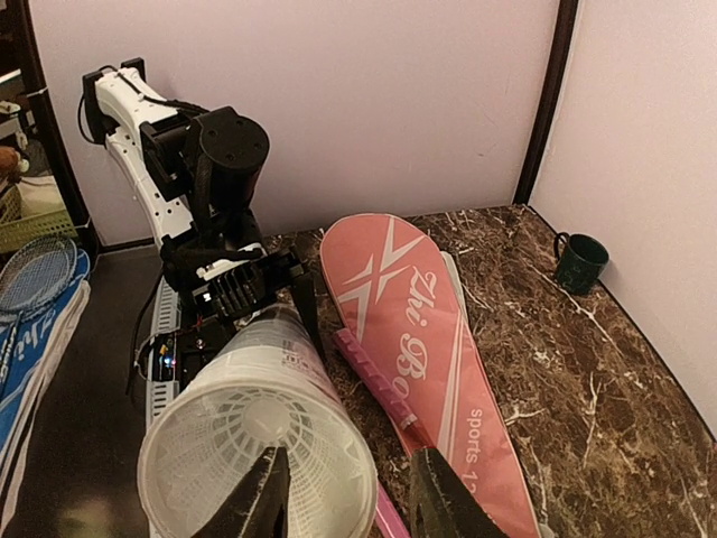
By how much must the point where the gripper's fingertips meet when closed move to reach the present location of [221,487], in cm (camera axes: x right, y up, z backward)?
(-4.0, -1.6, -0.8)

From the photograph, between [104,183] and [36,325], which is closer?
[36,325]

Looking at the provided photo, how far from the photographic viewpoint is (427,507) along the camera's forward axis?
0.253ft

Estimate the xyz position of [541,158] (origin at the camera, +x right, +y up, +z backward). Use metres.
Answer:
(0.472, 0.271, -0.830)

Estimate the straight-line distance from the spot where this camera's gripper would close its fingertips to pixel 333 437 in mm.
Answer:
11

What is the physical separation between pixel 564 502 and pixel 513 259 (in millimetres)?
471

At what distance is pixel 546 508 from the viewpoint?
1.213 ft

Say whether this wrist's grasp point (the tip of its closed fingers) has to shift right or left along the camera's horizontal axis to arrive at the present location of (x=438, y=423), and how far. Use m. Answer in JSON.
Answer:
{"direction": "right", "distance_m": 0.115}

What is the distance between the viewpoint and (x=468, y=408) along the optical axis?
1.509ft

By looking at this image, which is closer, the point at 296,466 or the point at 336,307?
the point at 296,466

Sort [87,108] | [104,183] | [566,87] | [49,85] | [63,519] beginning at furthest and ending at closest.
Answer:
[566,87] → [104,183] → [49,85] → [87,108] → [63,519]

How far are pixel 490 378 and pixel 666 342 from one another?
0.384m

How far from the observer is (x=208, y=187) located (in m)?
0.285

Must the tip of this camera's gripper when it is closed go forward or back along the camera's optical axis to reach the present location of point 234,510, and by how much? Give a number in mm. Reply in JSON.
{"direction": "back", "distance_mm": 31}

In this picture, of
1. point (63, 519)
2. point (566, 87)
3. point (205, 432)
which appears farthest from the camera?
point (566, 87)

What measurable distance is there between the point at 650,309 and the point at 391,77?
0.660 metres

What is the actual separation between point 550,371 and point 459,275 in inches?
9.49

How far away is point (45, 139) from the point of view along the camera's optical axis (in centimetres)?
50.9

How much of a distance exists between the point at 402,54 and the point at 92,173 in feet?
2.029

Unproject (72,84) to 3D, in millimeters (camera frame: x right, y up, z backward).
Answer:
(-465, 311, -479)

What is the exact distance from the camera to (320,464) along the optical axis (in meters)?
0.107

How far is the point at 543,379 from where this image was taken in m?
0.514

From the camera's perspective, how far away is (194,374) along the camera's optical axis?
50.8cm

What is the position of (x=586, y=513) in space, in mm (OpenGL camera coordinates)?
(304, -312, -355)

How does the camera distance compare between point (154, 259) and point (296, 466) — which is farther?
point (154, 259)

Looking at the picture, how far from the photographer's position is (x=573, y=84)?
0.671m

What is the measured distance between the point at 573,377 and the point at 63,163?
945 millimetres
